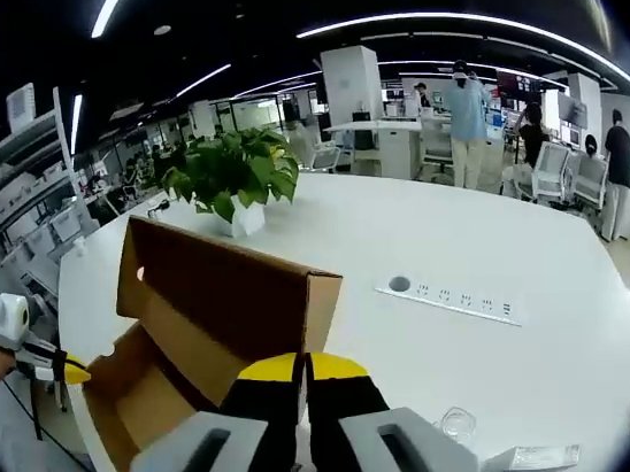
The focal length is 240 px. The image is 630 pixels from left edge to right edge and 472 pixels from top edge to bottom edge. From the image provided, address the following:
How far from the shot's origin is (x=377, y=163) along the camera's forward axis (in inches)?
156.22

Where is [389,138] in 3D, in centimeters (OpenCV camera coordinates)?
(91.5, -120.1, 271.1)

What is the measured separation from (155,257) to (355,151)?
15.327ft

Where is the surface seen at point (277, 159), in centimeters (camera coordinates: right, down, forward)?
(-9.5, -20.1, 60.4)

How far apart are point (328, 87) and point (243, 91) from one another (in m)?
2.25

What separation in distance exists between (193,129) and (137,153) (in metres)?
1.63

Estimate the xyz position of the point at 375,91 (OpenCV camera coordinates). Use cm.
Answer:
(138.3, -325.5, 462.8)

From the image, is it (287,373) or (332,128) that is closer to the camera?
(287,373)

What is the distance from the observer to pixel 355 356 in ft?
0.99

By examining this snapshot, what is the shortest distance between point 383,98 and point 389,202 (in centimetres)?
565.5

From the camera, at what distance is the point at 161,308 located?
0.855 ft

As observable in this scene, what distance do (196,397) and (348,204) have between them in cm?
64.3

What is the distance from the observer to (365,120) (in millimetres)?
4790

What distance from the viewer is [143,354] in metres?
0.28

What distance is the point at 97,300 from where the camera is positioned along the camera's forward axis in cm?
46.8

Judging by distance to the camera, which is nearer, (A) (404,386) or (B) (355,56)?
(A) (404,386)

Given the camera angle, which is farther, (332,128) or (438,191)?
(332,128)

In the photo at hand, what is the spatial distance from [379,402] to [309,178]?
1.03 m

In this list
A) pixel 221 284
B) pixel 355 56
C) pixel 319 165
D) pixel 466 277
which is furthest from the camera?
pixel 355 56

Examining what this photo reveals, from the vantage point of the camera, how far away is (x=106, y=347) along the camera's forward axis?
325 mm

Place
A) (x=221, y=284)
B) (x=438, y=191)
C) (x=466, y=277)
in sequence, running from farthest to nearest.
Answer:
(x=438, y=191), (x=466, y=277), (x=221, y=284)

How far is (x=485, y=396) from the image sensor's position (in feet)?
0.65

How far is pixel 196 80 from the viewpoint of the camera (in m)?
4.31
